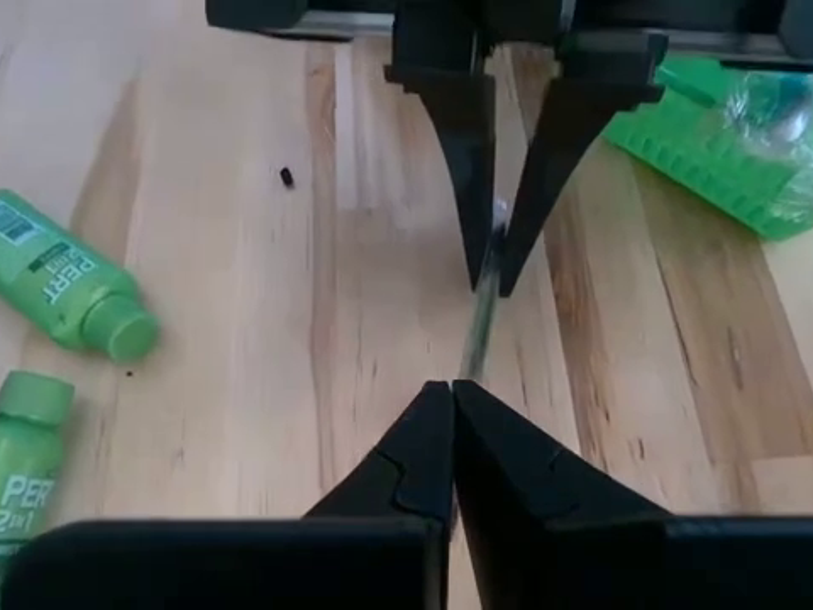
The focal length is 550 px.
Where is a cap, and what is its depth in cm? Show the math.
Pixel: (34, 397)
Opposite edges: (29, 418), (40, 374)
Size in the image = sqrt((40 - 29)^2 + (418 - 374)^2) = 45 px
Real size: about 1.6 cm
Distance from the camera = focal length * real size / size in the image = 550 * 1.6 / 45 = 19.6 cm
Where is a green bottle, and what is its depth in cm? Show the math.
Pixel: (0, 239)
Opposite edges: (26, 316), (78, 241)
Size in the image = sqrt((78 - 26)^2 + (316 - 241)^2) = 91 px
Real size: about 3.4 cm
Distance from the camera = focal length * real size / size in the image = 550 * 3.4 / 91 = 20.5 cm
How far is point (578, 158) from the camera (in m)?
0.157
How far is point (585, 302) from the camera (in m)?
0.219
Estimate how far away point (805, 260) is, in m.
0.220
